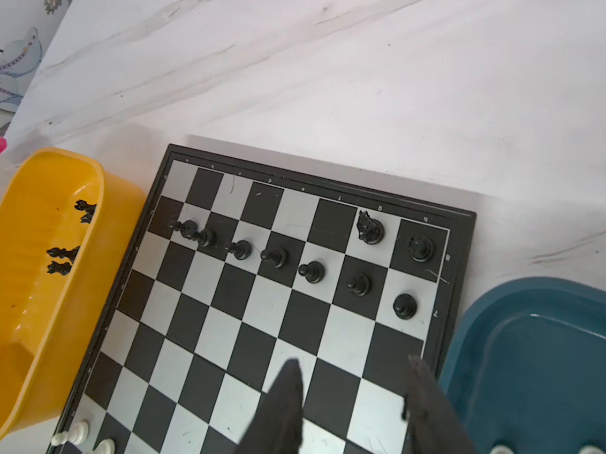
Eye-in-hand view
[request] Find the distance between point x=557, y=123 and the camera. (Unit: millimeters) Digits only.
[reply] 235
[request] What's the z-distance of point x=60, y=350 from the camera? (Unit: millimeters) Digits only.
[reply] 367
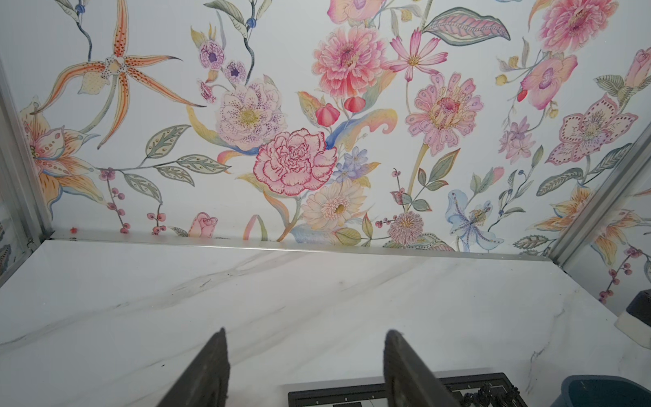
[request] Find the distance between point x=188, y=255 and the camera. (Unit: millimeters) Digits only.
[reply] 480
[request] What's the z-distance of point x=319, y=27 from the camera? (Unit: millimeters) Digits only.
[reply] 417
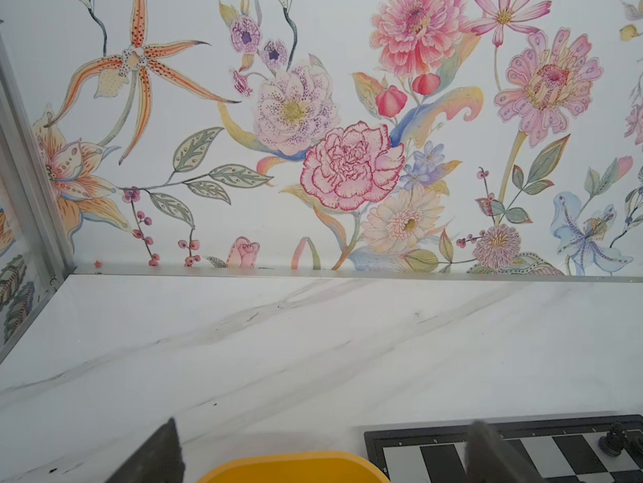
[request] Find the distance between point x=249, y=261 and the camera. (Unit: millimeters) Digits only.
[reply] 591
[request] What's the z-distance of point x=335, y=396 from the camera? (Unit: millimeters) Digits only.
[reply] 391
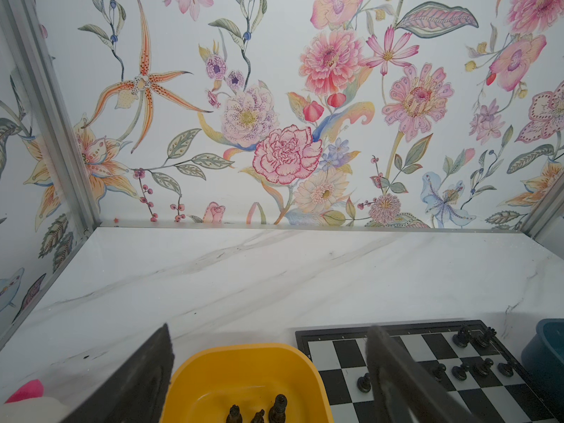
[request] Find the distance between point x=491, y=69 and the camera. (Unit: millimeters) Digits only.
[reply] 516
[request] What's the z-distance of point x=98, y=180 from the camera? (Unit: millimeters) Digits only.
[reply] 496
